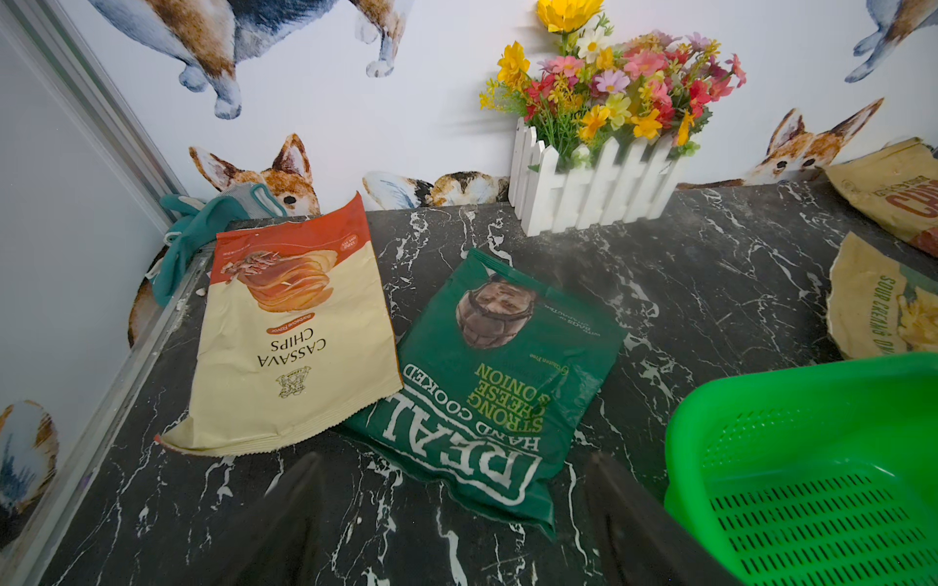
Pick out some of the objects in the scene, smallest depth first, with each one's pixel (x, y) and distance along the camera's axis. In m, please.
1. green chip bag: [501, 368]; 0.293 m
2. beige snack bag: [297, 338]; 0.335 m
3. artificial flower pot: [638, 183]; 0.421 m
4. teal glove: [200, 224]; 0.423 m

